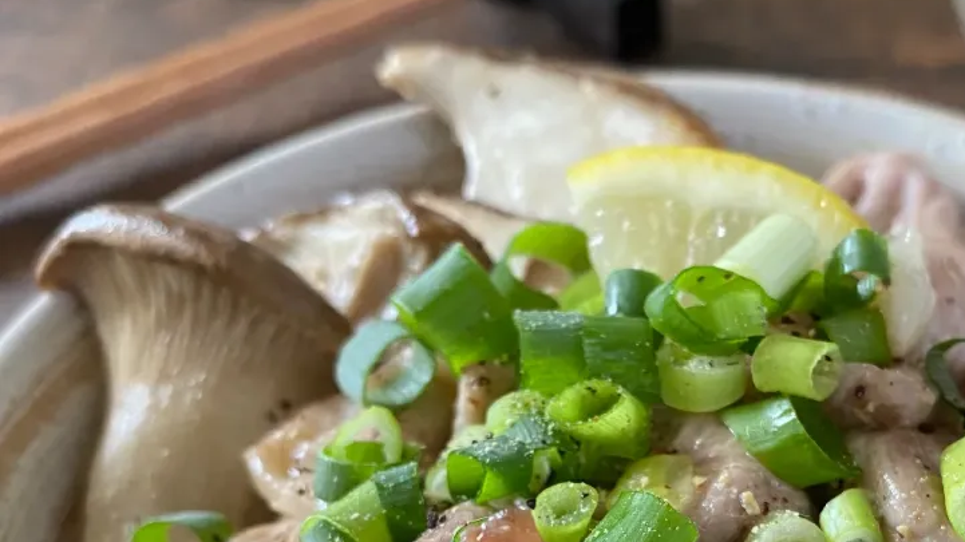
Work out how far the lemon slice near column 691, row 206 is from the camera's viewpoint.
That's 0.233 metres.

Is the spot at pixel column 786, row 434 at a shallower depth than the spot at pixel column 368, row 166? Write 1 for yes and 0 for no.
1

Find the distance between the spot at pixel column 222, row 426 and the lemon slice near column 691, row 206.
roughly 0.067 metres

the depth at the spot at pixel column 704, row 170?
Approximately 0.232 metres.

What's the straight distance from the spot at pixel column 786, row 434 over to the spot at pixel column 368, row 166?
Somewhere around 0.112 metres.

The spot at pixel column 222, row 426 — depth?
Looks like 0.250 metres.

